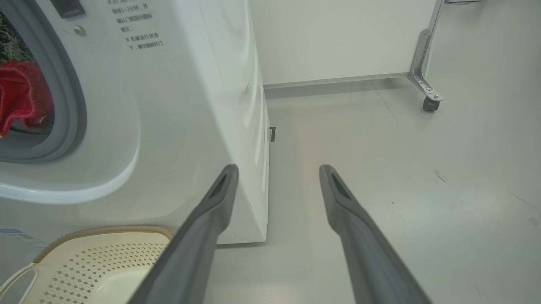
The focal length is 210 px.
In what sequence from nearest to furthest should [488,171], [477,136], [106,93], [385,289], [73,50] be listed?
[385,289]
[73,50]
[106,93]
[488,171]
[477,136]

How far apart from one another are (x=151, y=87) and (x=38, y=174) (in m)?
0.28

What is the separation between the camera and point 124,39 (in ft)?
0.49

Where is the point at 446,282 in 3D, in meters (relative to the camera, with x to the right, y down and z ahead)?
(0.306, 0.228, 0.344)

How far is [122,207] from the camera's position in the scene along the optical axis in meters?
0.32

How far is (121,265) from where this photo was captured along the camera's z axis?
1.346 ft

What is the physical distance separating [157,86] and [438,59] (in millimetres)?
1198

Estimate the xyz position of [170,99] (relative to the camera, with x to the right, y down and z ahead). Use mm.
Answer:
(-89, -47, 187)

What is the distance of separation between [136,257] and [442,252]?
23.07 inches

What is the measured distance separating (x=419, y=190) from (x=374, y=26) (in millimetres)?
512

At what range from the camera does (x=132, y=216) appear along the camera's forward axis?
33.7 cm

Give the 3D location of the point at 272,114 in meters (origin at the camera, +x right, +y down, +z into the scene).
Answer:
(0.011, -0.138, 0.774)

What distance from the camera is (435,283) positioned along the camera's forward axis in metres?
0.34

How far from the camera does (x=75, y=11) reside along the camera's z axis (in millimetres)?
150

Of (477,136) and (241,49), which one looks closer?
(241,49)

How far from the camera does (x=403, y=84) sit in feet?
2.66

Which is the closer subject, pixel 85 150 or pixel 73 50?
pixel 73 50

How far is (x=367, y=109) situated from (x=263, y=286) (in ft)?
2.10

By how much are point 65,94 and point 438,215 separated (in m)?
0.64

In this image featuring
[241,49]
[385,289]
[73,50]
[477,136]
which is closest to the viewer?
[385,289]

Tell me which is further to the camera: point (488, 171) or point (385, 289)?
point (488, 171)

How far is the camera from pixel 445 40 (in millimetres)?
1056

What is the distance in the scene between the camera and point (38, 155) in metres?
0.26
